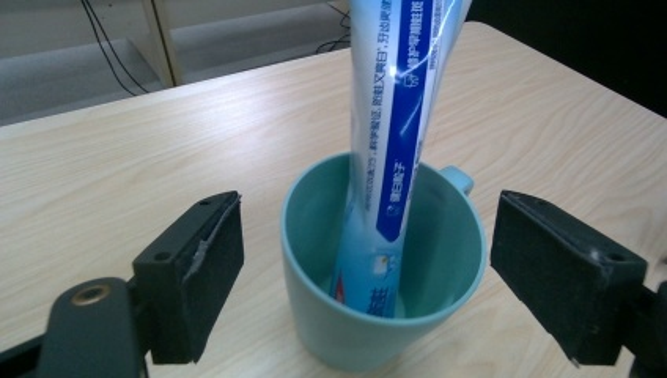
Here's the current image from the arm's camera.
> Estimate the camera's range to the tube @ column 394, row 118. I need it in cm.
12 centimetres.
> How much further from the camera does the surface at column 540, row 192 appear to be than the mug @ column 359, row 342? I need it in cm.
18 centimetres.
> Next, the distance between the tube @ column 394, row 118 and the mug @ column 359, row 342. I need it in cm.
9 centimetres.
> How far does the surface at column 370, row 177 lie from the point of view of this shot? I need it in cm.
13 centimetres.
